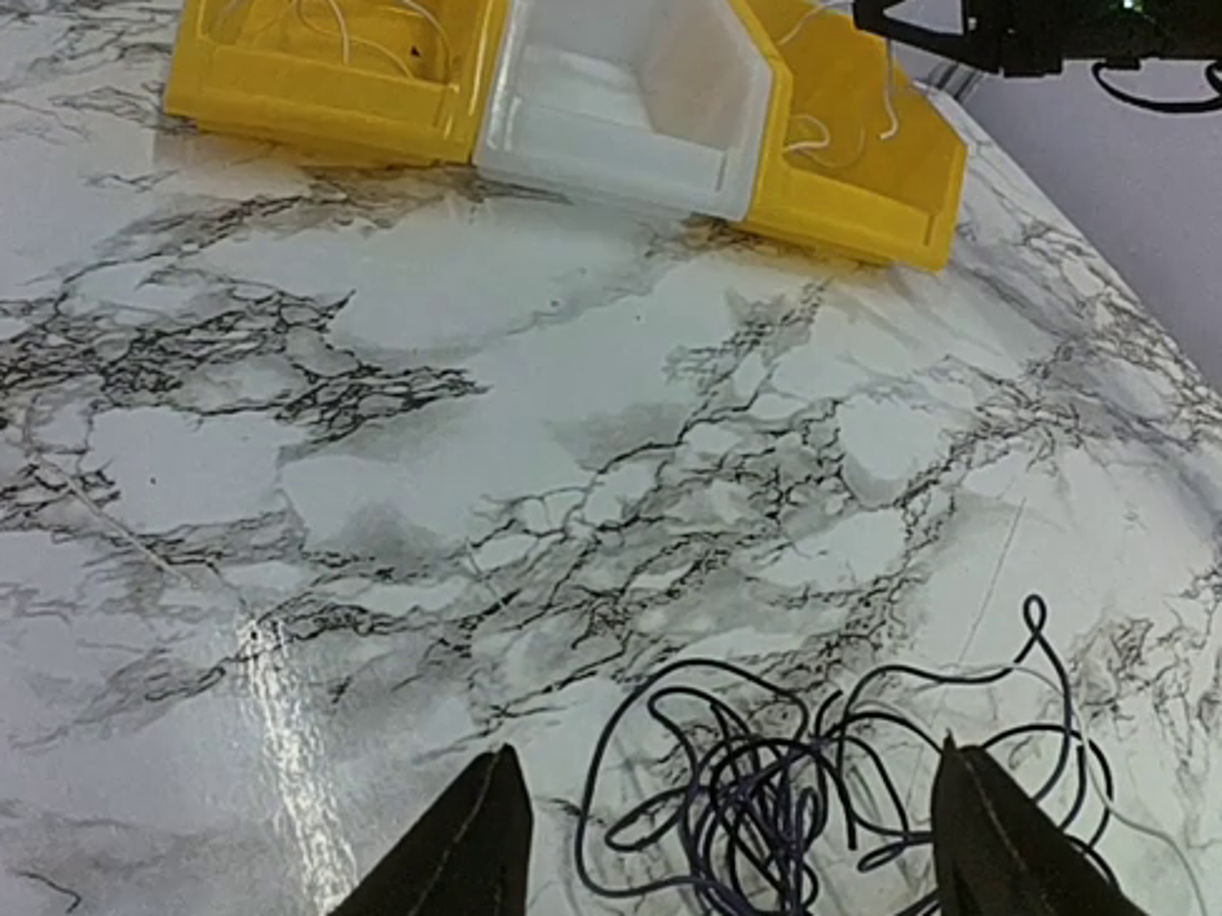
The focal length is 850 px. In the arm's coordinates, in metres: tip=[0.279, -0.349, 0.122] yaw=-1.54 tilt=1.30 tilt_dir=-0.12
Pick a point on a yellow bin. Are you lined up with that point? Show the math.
Yellow bin: at (370, 41)
Going straight down, the gripper lands at: (505, 914)
Offset right in the picture ≈ -0.139 m
Offset up in the picture ≈ 0.350 m
Picture right, in the arm's axes = (cos(yaw), sin(yaw)) = (cos(-1.54), sin(-1.54)) = (0.031, -1.000)
Picture up, in the arm's axes = (-sin(yaw), cos(yaw)) = (1.000, 0.031)
Move = offset right × picture right + offset up × picture up = -0.139 × (0.031, -1.000) + 0.350 × (1.000, 0.031) = (0.346, 0.150) m
Goal = tip + move = (0.279, -0.349) + (0.346, 0.150) = (0.625, -0.199) m
Length of the move = √(0.346² + 0.150²) = 0.377 m
Lined up (within 0.02 m)? 0.377 ≥ 0.02, so no
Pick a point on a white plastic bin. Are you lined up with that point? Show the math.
White plastic bin: at (633, 79)
Going straight down, the gripper lands at: (505, 914)
Offset right in the picture ≈ -0.003 m
Offset up in the picture ≈ 0.417 m
Picture right, in the arm's axes = (cos(yaw), sin(yaw)) = (cos(-1.54), sin(-1.54)) = (0.031, -1.000)
Picture up, in the arm's axes = (-sin(yaw), cos(yaw)) = (1.000, 0.031)
Move = offset right × picture right + offset up × picture up = -0.003 × (0.031, -1.000) + 0.417 × (1.000, 0.031) = (0.417, 0.016) m
Goal = tip + move = (0.279, -0.349) + (0.417, 0.016) = (0.696, -0.333) m
Length of the move = √(0.417² + 0.016²) = 0.417 m
Lined up (within 0.02 m)? 0.417 ≥ 0.02, so no
